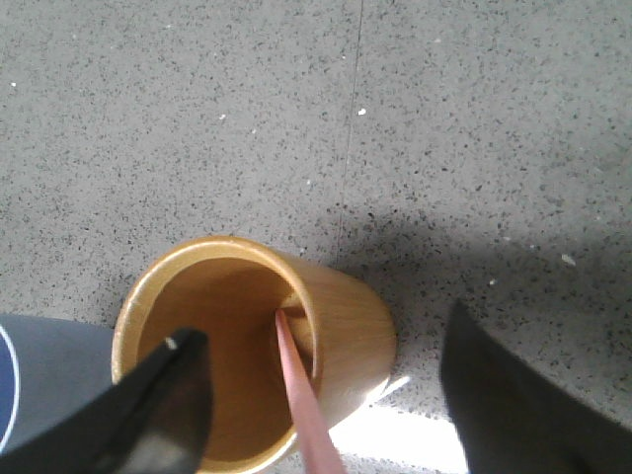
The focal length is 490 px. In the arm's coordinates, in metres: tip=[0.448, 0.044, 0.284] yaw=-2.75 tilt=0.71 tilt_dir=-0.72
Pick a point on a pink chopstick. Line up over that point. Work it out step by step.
Pink chopstick: at (298, 390)
Going straight down, the gripper lands at: (433, 355)
Offset right in the picture ≈ -0.016 m
Offset up in the picture ≈ -0.008 m
Picture right, in the arm's axes = (cos(yaw), sin(yaw)) = (cos(-2.75), sin(-2.75)) = (-0.924, -0.382)
Picture up, in the arm's axes = (-sin(yaw), cos(yaw)) = (0.382, -0.924)
Move = offset right × picture right + offset up × picture up = -0.016 × (-0.924, -0.382) + (-0.008) × (0.382, -0.924) = (0.012, 0.014) m
Target = tip + move = (0.448, 0.044) + (0.012, 0.014) = (0.460, 0.058) m
Distance to move = √(0.012² + 0.014²) = 0.018 m
Already lined up (within 0.02 m)? 0.018 < 0.02, so yes
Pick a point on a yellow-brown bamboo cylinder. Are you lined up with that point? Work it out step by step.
Yellow-brown bamboo cylinder: at (341, 325)
Going straight down, the gripper lands at: (433, 355)
Offset right in the picture ≈ -0.015 m
Offset up in the picture ≈ 0.011 m
Picture right, in the arm's axes = (cos(yaw), sin(yaw)) = (cos(-2.75), sin(-2.75)) = (-0.924, -0.382)
Picture up, in the arm's axes = (-sin(yaw), cos(yaw)) = (0.382, -0.924)
Move = offset right × picture right + offset up × picture up = -0.015 × (-0.924, -0.382) + 0.011 × (0.382, -0.924) = (0.018, -0.004) m
Target = tip + move = (0.448, 0.044) + (0.018, -0.004) = (0.466, 0.040) m
Distance to move = √(0.018² + (-0.004)²) = 0.018 m
Lined up (within 0.02 m)? 0.018 < 0.02, so yes
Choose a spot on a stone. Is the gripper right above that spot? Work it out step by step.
Stone: at (352, 148)
Going straight down, the gripper lands at: (433, 355)
Offset right in the picture ≈ -0.038 m
Offset up in the picture ≈ 0.125 m
Picture right, in the arm's axes = (cos(yaw), sin(yaw)) = (cos(-2.75), sin(-2.75)) = (-0.924, -0.382)
Picture up, in the arm's axes = (-sin(yaw), cos(yaw)) = (0.382, -0.924)
Move = offset right × picture right + offset up × picture up = -0.038 × (-0.924, -0.382) + 0.125 × (0.382, -0.924) = (0.083, -0.101) m
Target = tip + move = (0.448, 0.044) + (0.083, -0.101) = (0.531, -0.057) m
Distance to move = √(0.083² + (-0.101)²) = 0.131 m
Lined up (within 0.02 m)? 0.131 ≥ 0.02, so no
